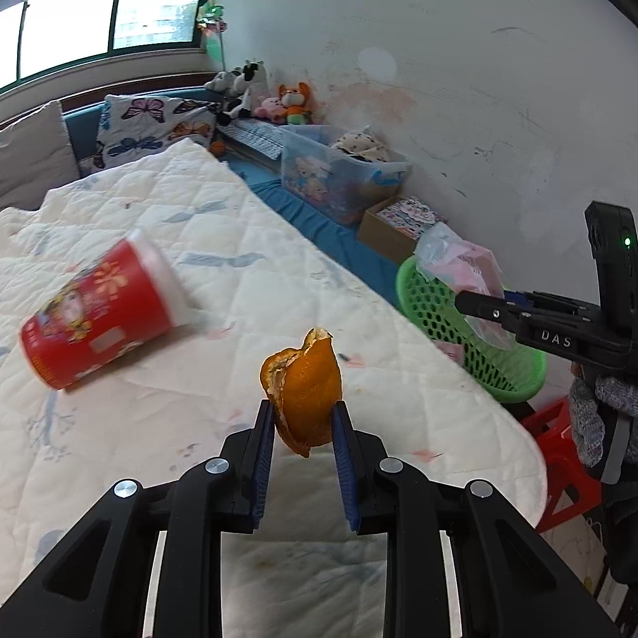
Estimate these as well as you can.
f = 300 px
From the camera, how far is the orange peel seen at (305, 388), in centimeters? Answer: 11.8 cm, roughly.
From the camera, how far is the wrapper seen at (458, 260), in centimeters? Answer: 20.5 cm, roughly.
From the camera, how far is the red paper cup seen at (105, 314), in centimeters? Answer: 16.0 cm, roughly.
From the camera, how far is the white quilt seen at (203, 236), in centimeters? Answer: 31.7 cm, roughly.
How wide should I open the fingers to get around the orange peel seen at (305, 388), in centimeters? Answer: 3.0 cm wide.
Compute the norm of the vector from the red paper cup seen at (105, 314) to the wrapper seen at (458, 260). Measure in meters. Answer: roughly 0.251 m
